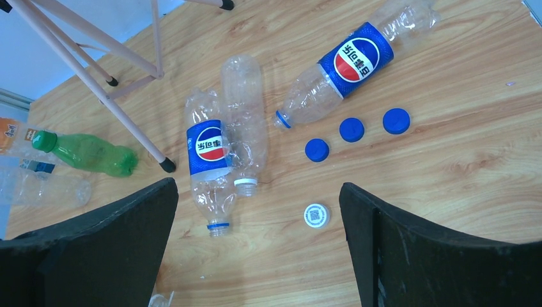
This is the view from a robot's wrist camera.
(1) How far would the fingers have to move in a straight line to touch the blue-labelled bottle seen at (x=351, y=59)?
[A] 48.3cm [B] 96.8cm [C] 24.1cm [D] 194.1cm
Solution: [C] 24.1cm
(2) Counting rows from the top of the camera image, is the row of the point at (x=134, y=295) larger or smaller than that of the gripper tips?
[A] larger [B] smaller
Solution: [A] larger
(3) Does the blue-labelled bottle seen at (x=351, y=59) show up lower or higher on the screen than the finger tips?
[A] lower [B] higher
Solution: [B] higher
